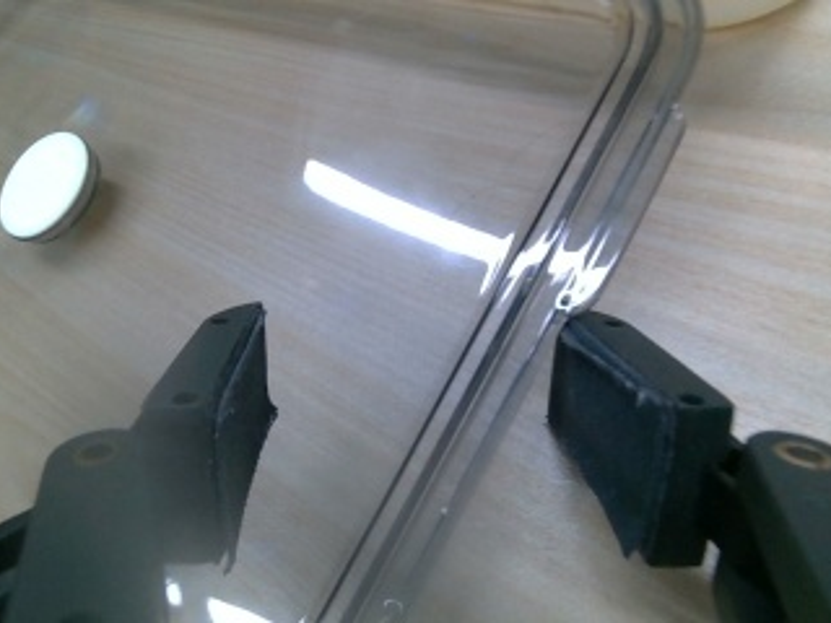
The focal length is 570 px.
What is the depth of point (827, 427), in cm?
9.2
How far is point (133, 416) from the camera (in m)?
0.14
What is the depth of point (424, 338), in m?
0.12
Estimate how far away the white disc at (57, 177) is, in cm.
17.3
